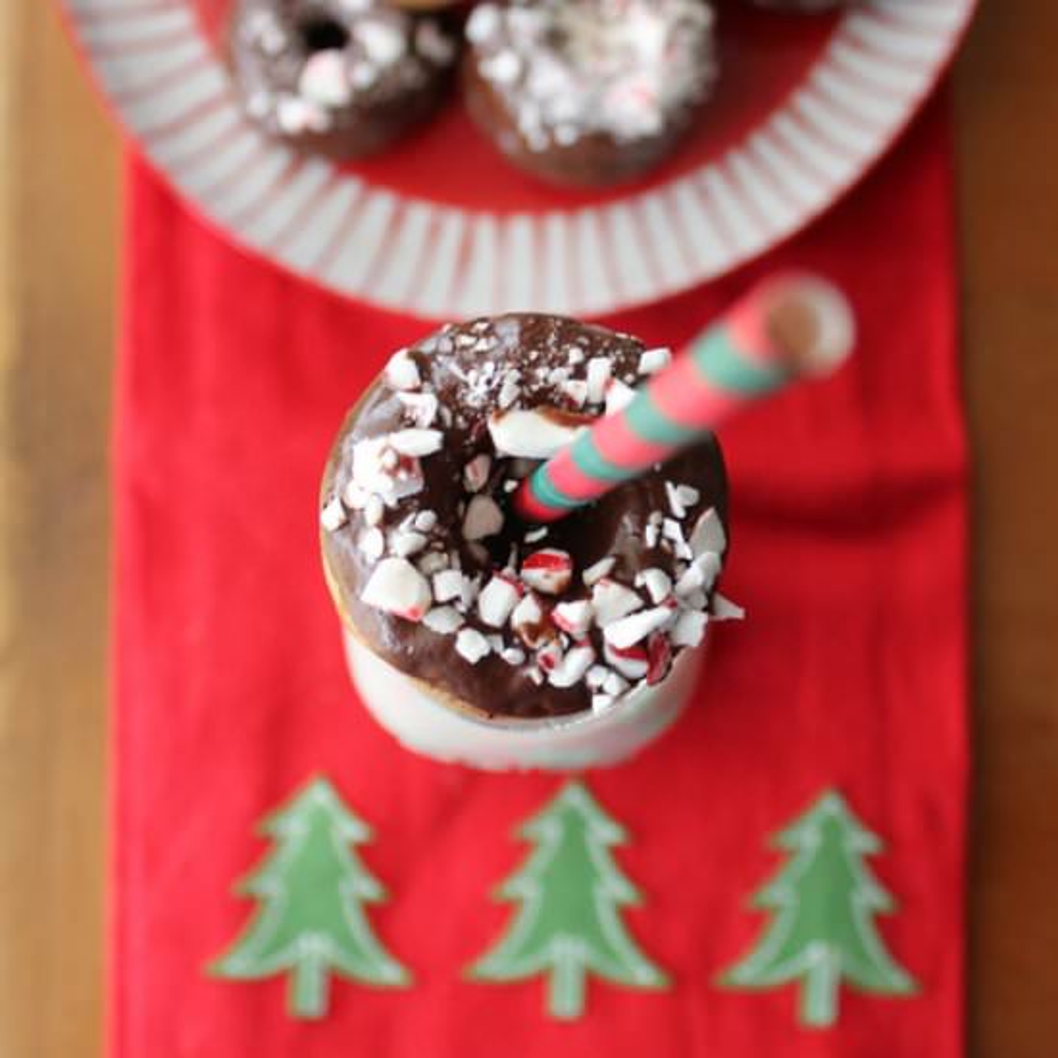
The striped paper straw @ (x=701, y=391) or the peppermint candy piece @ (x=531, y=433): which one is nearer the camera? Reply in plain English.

The striped paper straw is nearer.

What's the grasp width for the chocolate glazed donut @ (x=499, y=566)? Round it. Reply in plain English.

8 cm

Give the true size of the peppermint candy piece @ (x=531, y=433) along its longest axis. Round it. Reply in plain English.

About 2 cm.

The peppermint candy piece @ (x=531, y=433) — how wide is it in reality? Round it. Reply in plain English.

Maybe 1 cm.

